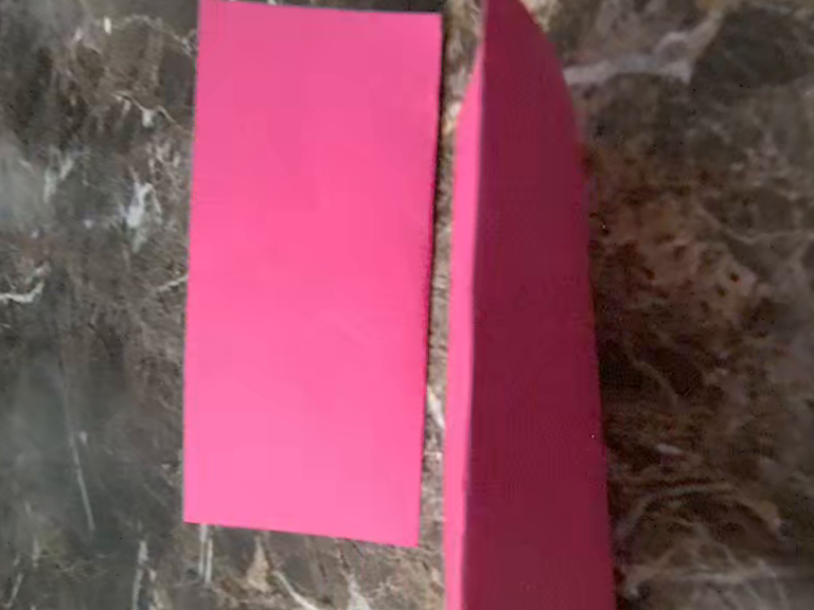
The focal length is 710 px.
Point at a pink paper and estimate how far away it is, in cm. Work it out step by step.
Pixel: (318, 86)
Edge pixels: (189, 266), (427, 277)
Size in pixels = √((427 − 189)² + (277 − 266)²) = 238 px
True size ≈ 5.9 cm
Distance from the camera = focal length × true size ÷ size in pixels = 710 × 5.9 ÷ 238 = 17.6 cm
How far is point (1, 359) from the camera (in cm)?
43.7
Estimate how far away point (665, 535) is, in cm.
13.4
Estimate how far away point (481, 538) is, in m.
0.10
